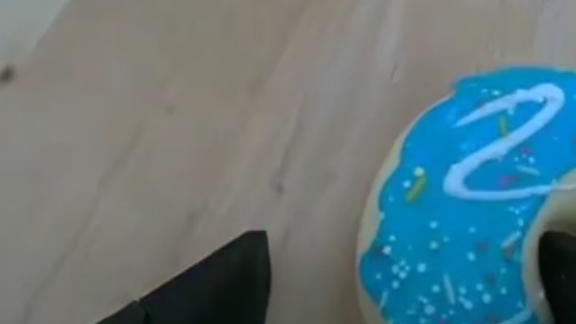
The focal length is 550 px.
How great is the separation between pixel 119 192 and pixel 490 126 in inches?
2.87

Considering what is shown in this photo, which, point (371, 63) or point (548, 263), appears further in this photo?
point (371, 63)

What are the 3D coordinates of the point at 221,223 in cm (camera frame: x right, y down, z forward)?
(-1.3, 1.2, 11.2)

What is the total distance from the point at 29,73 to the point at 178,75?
0.095 ft

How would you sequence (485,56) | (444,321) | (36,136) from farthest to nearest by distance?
1. (485,56)
2. (36,136)
3. (444,321)

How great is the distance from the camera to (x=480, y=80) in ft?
0.364

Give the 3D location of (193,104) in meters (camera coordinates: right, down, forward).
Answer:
(-0.019, -0.012, 0.119)

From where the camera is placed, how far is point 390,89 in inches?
5.01

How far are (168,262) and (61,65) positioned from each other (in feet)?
0.152

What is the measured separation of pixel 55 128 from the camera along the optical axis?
0.372 feet

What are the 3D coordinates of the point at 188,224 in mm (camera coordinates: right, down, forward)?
(-19, 12, 111)

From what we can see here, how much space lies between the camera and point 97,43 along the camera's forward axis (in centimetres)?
12.0

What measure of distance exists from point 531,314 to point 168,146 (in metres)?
0.076

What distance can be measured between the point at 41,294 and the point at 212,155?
0.130ft

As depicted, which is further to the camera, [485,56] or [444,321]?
[485,56]

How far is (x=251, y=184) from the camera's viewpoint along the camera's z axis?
0.115 m

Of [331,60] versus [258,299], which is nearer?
[258,299]

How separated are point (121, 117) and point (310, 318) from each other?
5.5cm

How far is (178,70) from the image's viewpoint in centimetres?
12.1

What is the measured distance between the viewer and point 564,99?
0.341ft

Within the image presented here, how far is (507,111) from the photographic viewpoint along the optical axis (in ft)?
0.339

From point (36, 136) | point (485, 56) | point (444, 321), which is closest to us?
point (444, 321)

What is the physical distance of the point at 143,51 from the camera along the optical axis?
0.121m
